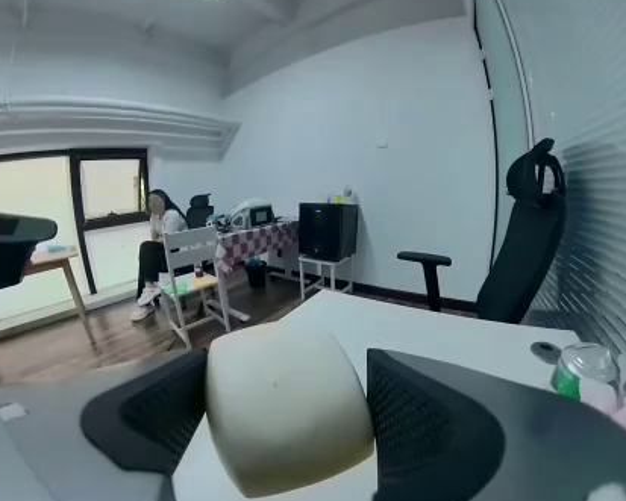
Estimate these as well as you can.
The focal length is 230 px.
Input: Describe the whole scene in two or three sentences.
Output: In the foreground, two dark gripper fingers hold a smooth cream-colored object over a white table, with a clear container at the right edge. Behind it are a black office chair, a small black fridge on a white stand, and a table with a checkered cloth. A person with long dark hair sits by the windows on the left, near a white chair.
Input: hey which is further back, the surface at <91, 264> or the bun near <281, 406>
Reply in plain English.
Output: Of the pair the surface at <91, 264> and the bun near <281, 406>, the one farther out is the surface at <91, 264>.
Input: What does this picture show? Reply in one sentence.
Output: A gripper holds a rounded, cream-colored object above a white table in a room where a person sits near the windows.
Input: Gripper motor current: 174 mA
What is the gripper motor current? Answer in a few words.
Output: 174 mA
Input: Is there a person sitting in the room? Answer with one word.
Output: Yes
